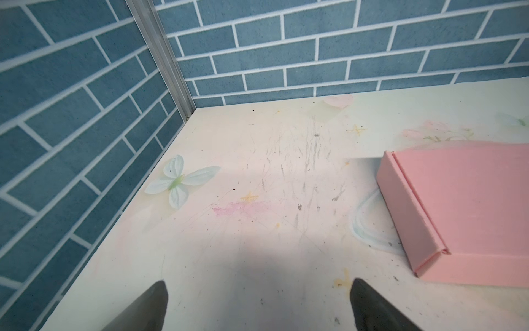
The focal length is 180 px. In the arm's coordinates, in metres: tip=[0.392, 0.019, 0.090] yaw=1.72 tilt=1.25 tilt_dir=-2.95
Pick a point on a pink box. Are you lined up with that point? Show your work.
Pink box: at (456, 191)
Spot straight below the gripper: (270, 323)
Error right in the picture ~ 0.163 m
Error up in the picture ~ 0.070 m
Picture right, in the arm's axes = (cos(yaw), sin(yaw)) = (cos(1.72), sin(1.72)) = (-0.149, 0.989)
Picture up, in the arm's axes = (-sin(yaw), cos(yaw)) = (-0.989, -0.149)
Move = error right * picture right + error up * picture up = 0.163 * (-0.149, 0.989) + 0.070 * (-0.989, -0.149) = (-0.094, 0.151) m
Target = tip + move = (0.392, 0.019) + (-0.094, 0.151) = (0.298, 0.170) m
Length of the move = sqrt((-0.094)**2 + 0.151**2) = 0.178 m
Lined up (within 0.02 m)? 0.178 >= 0.02, so no
